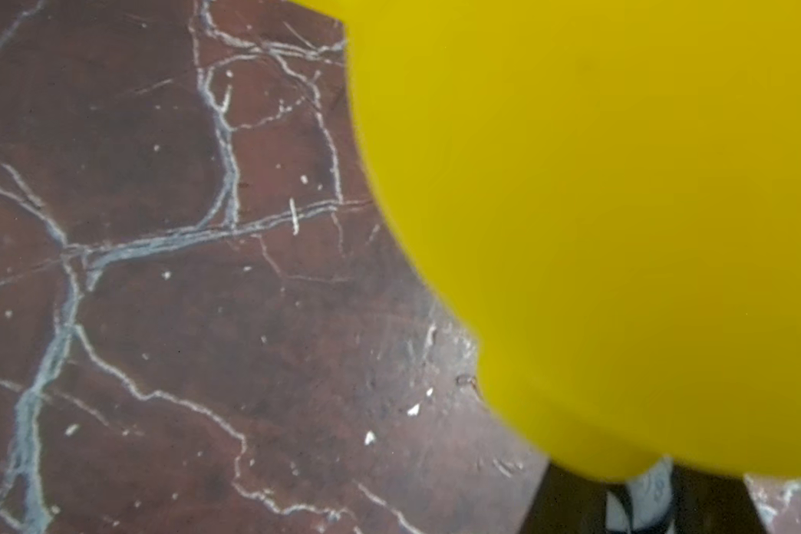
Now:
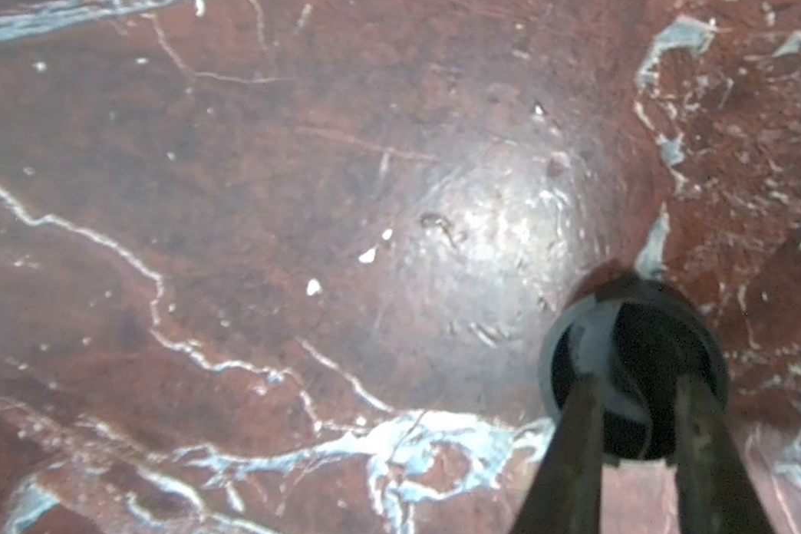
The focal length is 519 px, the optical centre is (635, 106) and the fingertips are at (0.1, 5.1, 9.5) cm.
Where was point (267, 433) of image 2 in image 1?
out of view
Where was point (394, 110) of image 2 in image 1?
[438, 298]
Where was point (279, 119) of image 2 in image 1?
[350, 307]
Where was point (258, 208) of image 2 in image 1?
[329, 376]
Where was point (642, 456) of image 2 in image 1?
out of view
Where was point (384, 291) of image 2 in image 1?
[426, 437]
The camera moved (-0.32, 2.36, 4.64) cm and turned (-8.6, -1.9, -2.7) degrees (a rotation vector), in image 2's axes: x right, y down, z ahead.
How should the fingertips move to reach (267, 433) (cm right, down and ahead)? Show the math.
In image 1: out of view, so can't triangulate
Depth ≈ 11.9 cm
Right of the camera ≈ -8.5 cm
Down from the camera ≈ 7.0 cm
From the fingertips = (right, down, depth) - fingertips = (-8.5, 7.0, 11.9) - (0.1, 5.1, 9.5) = (-8.6, 1.9, 2.4) cm
If I closed now, would that point be between the fingertips? no
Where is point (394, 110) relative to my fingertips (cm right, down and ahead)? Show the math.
In image 1: (438, 298)
Lens distortion: small, but non-square pixels can throw off triangulation
Depth ≈ 10.2 cm
Right of the camera = (x - centre x) × depth / focal length = (394 - 635) × 10.2 / 519 = -4.7 cm
Down from the camera = (y - centre y) × depth / focal length = (110 - 106) × 10.2 / 519 = 0.1 cm
From the fingertips = (right, down, depth) - fingertips = (-4.7, 0.1, 10.2) - (0.1, 5.1, 9.5) = (-4.8, -5.0, 0.7) cm
If I closed now, would that point be between the fingertips? no
